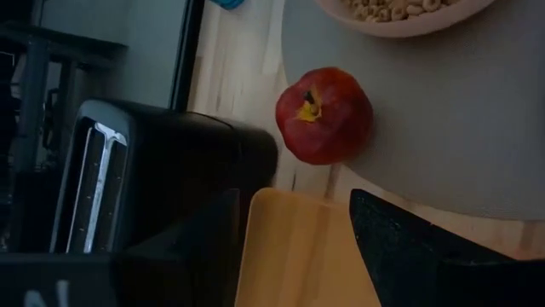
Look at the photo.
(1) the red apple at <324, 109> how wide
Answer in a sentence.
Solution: The red apple at <324, 109> is roughly 7 cm across.
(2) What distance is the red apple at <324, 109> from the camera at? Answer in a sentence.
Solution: Seen from the camera, the red apple at <324, 109> lies at a depth of 19 cm.
